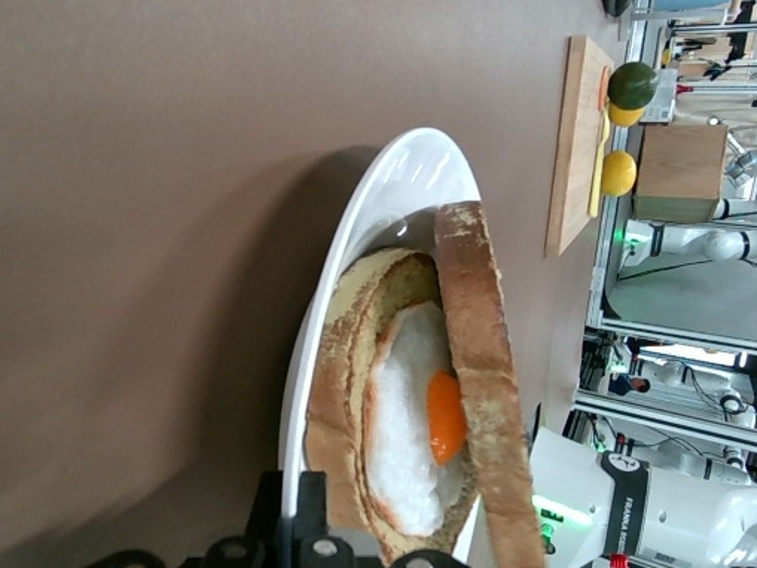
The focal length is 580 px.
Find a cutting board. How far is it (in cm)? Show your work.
Pixel: (586, 64)
Edge pixels: (569, 244), (592, 41)
Size in pixels = sqrt((592 - 569)^2 + (244 - 41)^2) = 204 px
Real size ≈ 23.3 cm
Distance from the camera = focal length * real size / size in pixels = 580 * 23.3 / 204 = 66.2 cm
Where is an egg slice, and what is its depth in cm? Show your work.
Pixel: (415, 489)
Edge pixels: (395, 317), (424, 535)
Size in pixels = sqrt((424 - 395)^2 + (535 - 317)^2) = 220 px
Real size ≈ 7.0 cm
Distance from the camera = focal length * real size / size in pixels = 580 * 7.0 / 220 = 18.5 cm
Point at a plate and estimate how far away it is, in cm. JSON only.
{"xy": [421, 173], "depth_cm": 20.8}
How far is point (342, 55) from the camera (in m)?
0.20
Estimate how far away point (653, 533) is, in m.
0.67
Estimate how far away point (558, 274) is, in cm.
79.6
